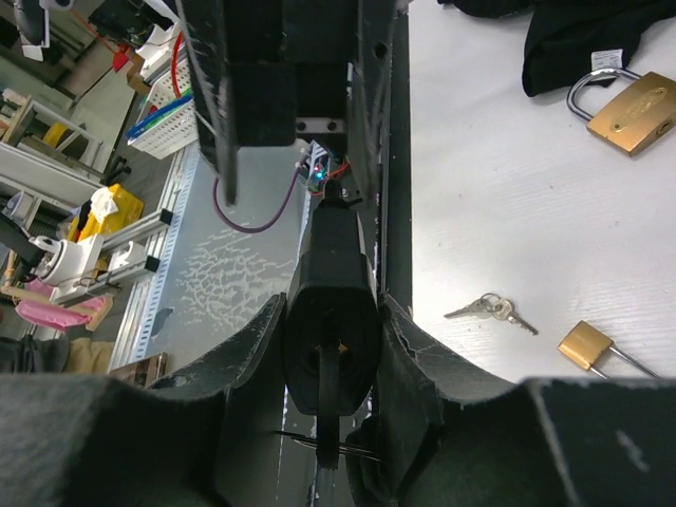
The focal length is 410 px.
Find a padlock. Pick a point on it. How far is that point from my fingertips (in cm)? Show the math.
Where the fingertips would meet: pixel (332, 301), depth ≈ 14.9 cm
Padlock: pixel (639, 115), depth ≈ 34.8 cm
Ahead = object depth - fingertip depth = 34.8 - 14.9 = 19.9 cm
Right of the fingertips ≈ 25.9 cm
Down from the fingertips ≈ -13.5 cm
Distance = √(ahead² + right² + down²) = √(19.9² + 25.9² + (-13.5)²) = 35.3 cm
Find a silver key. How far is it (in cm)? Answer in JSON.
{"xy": [503, 308], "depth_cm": 36.6}
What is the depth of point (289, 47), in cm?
22.6
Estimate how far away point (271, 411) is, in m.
0.103
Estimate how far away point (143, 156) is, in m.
3.590
